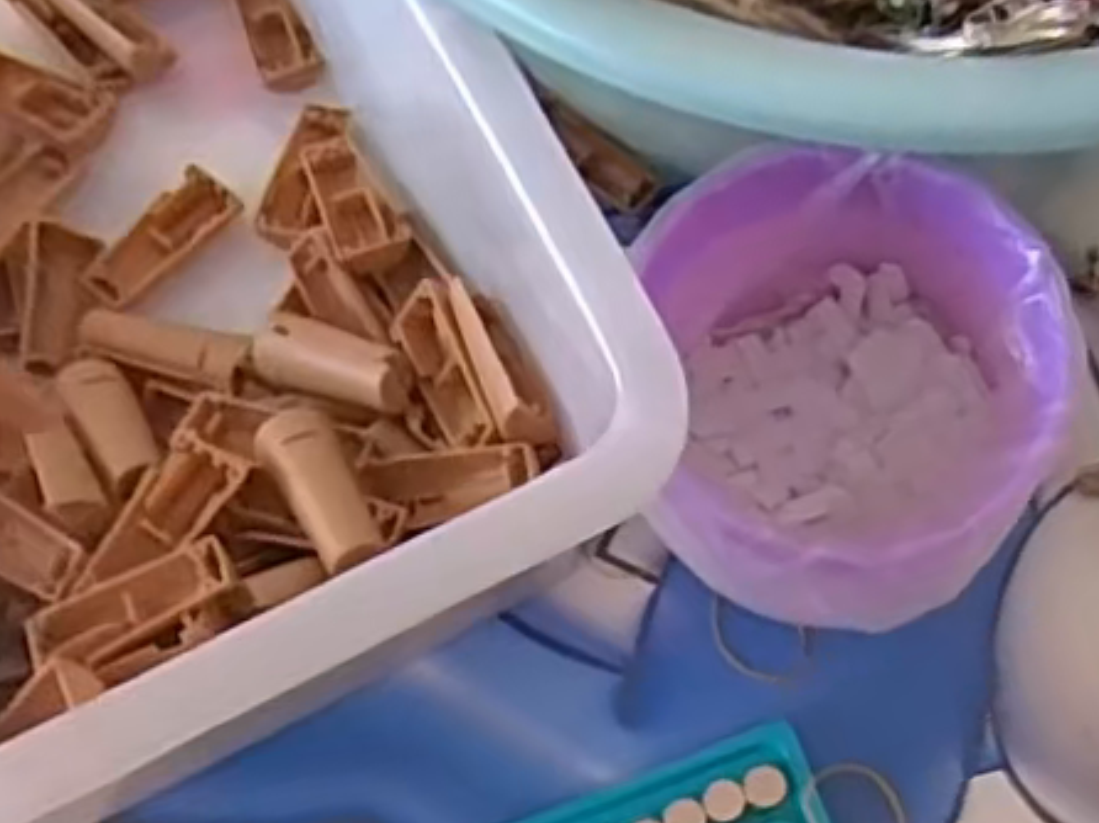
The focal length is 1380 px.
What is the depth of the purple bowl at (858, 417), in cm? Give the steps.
Opposite edges: (858, 152), (858, 631)
Actual size ≈ 13.0 cm
Apparent size = 631 − 152 = 479 px
Depth = focal length × actual size ÷ apparent size = 1380 × 13.0 ÷ 479 = 37.5 cm
